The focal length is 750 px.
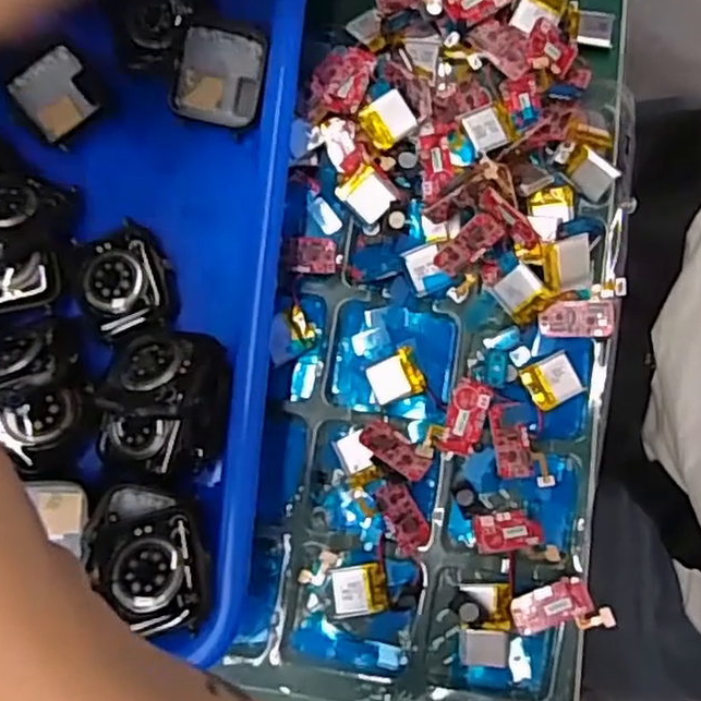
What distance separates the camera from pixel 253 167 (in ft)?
1.05

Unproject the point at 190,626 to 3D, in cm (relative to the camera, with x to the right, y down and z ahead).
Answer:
(-5.2, 9.1, 25.8)

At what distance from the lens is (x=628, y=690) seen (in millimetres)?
459

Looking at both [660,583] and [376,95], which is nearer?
[376,95]

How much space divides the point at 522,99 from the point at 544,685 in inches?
9.20

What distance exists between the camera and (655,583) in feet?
1.45

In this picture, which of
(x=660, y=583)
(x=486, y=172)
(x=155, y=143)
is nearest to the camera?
(x=486, y=172)

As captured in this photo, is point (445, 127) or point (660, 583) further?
point (660, 583)

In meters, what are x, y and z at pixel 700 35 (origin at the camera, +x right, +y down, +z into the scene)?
(0.347, -0.313, 0.703)

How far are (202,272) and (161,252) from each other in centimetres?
1.7

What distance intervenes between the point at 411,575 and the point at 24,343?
0.561 feet

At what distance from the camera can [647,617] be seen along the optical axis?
0.44 meters

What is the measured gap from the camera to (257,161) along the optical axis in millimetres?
319

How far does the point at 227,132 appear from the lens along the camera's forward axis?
1.044 feet

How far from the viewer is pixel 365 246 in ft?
1.03

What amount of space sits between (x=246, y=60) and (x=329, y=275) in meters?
0.10

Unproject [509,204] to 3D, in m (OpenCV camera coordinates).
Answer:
(0.063, -0.058, 0.289)

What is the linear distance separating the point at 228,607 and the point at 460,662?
91mm

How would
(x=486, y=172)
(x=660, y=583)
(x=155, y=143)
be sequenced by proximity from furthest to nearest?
(x=660, y=583) > (x=155, y=143) > (x=486, y=172)

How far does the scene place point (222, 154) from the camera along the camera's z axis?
318 mm

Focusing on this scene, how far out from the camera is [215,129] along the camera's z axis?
31.8cm

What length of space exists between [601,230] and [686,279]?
81 mm
